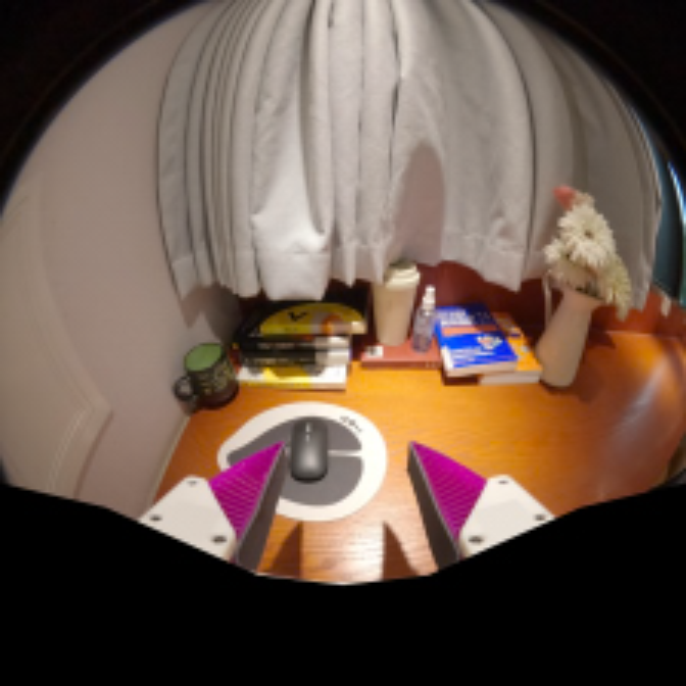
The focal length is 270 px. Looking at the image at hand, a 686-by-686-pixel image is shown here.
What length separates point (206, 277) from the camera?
17.38 inches

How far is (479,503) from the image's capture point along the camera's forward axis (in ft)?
0.26

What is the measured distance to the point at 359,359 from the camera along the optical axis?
21.45 inches

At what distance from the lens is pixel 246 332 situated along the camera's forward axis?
0.54 m

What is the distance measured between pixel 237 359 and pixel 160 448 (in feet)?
0.89

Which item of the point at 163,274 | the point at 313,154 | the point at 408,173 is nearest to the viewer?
the point at 313,154

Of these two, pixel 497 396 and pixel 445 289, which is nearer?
pixel 497 396

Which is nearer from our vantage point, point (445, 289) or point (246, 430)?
point (246, 430)

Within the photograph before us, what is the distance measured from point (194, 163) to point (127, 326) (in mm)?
281

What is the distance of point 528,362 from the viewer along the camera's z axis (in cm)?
44.7

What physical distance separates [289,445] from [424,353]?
308 mm

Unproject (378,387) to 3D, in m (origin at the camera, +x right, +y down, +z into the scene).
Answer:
(0.064, 0.083, 0.486)

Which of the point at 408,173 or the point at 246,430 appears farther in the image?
the point at 246,430

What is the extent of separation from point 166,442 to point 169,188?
17.06 inches

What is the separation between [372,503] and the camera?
31.3 centimetres

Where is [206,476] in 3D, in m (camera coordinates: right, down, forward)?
(-0.218, 0.213, 0.346)

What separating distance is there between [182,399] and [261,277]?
266 mm

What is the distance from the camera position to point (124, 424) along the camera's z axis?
0.27m

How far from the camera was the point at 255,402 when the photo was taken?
47.0 cm

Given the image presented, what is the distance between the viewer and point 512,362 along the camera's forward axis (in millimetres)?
427

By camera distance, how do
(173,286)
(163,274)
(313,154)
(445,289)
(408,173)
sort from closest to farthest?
(313,154)
(408,173)
(163,274)
(173,286)
(445,289)

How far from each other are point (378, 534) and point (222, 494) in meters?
0.28

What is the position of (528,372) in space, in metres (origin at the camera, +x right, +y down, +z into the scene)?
(0.366, 0.059, 0.436)
